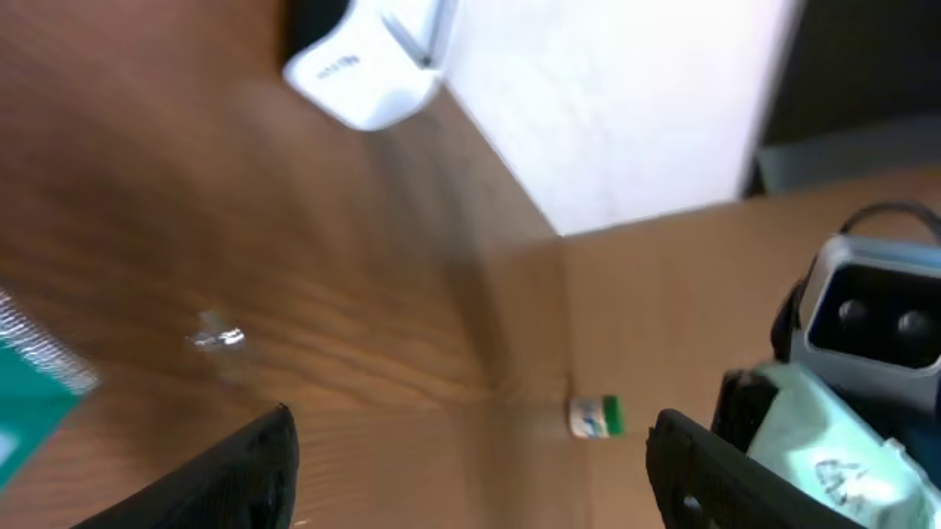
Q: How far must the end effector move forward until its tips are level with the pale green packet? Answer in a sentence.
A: Moving straight along its axis, the tool tip reaches the level of the pale green packet after 0.043 m.
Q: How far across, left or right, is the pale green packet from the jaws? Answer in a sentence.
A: The left/right displacement of the pale green packet relative to the tool tip is 0.140 m left.
